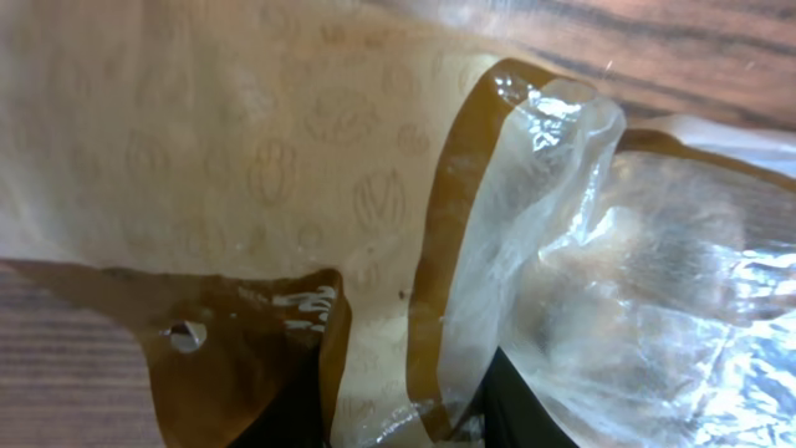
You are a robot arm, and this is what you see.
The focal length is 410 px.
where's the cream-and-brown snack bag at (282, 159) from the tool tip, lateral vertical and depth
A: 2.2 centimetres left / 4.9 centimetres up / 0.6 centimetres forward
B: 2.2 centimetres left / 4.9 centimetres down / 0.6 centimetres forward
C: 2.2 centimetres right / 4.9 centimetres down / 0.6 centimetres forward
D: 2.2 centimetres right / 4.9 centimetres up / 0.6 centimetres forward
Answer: A: 2.2 centimetres left / 4.9 centimetres up / 0.6 centimetres forward
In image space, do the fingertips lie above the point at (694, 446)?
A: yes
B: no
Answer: A: yes
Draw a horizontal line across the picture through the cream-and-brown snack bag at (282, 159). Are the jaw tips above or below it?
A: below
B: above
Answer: A: below
